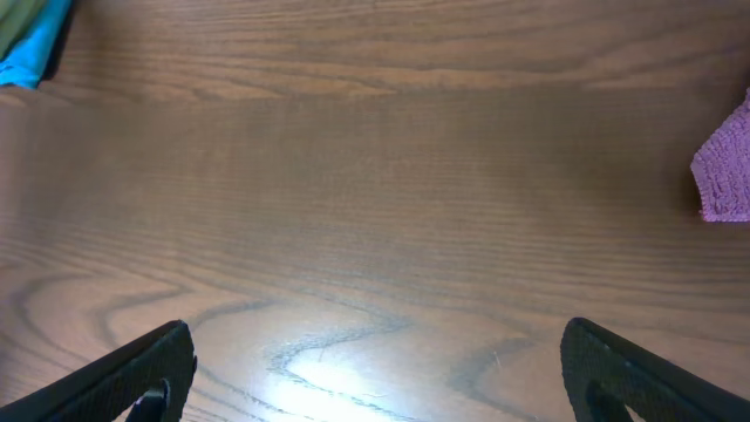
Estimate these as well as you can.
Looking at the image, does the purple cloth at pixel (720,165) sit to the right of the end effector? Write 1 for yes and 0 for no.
1
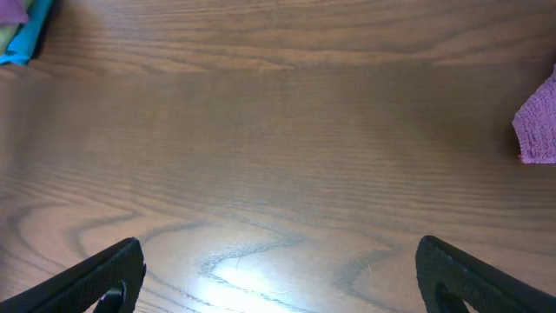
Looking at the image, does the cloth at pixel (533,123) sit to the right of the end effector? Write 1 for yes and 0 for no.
1
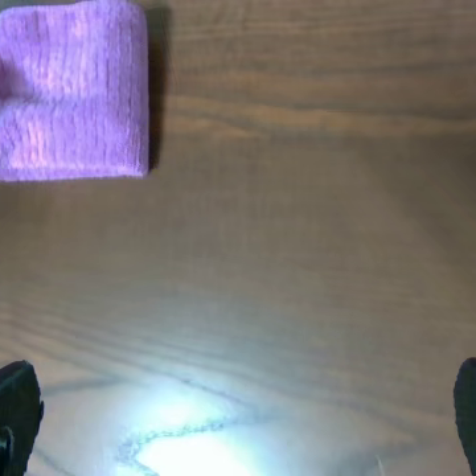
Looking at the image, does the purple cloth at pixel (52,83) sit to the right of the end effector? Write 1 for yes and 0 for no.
0
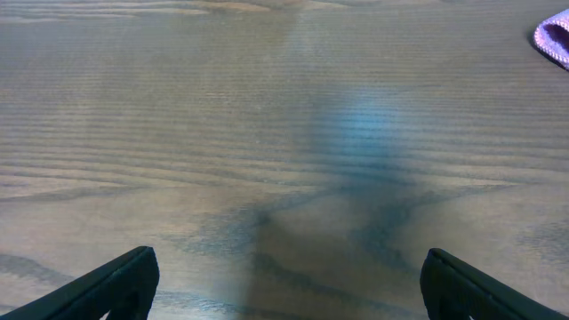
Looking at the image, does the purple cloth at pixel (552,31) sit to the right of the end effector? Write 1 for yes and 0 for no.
1
